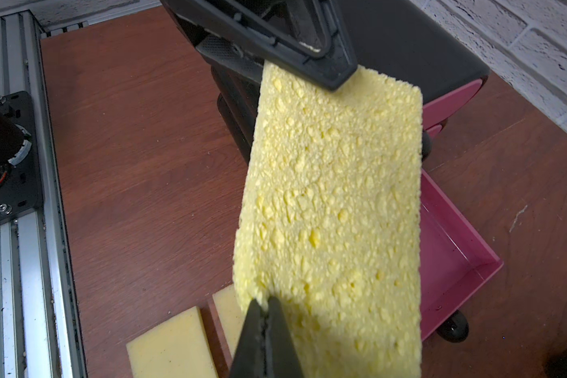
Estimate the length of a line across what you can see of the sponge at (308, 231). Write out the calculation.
True size ~ 7.3 cm
Opposite edges: (237, 231), (420, 231)
Size in the image = 420 - 237 = 183 px
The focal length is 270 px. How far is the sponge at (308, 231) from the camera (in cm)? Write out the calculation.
Depth = focal length * true size / size in the image = 270 * 7.3 / 183 = 10.8 cm
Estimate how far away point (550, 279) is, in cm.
32.1
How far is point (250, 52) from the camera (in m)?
0.118
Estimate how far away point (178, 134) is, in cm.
39.3
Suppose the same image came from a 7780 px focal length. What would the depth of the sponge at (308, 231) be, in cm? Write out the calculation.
Depth = focal length * true size / size in the image = 7780 * 7.3 / 183 = 310.3 cm
